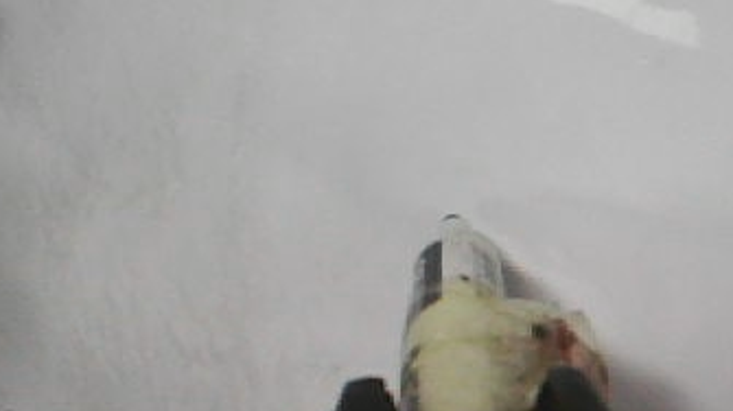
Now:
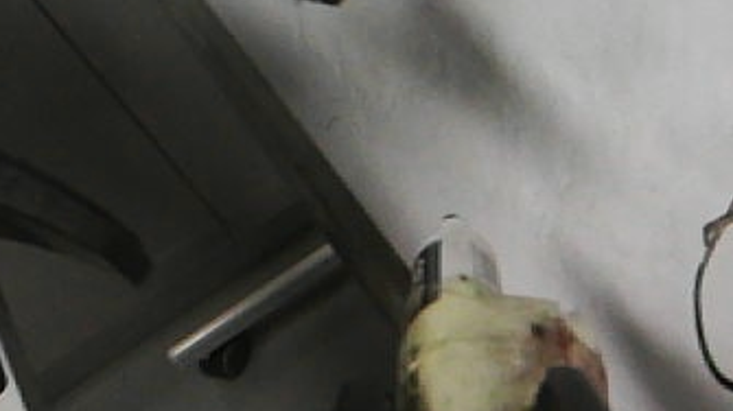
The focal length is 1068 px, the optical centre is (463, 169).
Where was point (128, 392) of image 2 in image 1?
out of view
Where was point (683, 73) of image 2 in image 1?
[283, 322]
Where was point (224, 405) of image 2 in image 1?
out of view
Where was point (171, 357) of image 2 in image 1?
out of view
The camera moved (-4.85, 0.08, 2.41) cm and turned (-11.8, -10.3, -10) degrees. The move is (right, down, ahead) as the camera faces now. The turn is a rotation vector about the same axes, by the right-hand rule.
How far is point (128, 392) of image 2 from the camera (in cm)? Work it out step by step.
Same point in image 1: out of view, so can't triangulate
Estimated depth: about 154.5 cm
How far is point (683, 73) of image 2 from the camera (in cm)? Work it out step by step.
Same point in image 1: (283, 322)
Lens distortion: small
Corrected for the turn = (283, 322) rotated by (11.8, 10.3, 10) degrees = (473, 85)
Disparity in x = 473 - 683 = -210 px
Pixels from centre = 473 - 463 = 10 px
Depth = (focal length * move right - pixels from centre * move ahead) / disparity = (1068 * (-4.85) - 10 * 2.41) / (-210) = (-5179.8 - 24.1) / (-210) = -5203.9 / (-210) = 24.8 cm
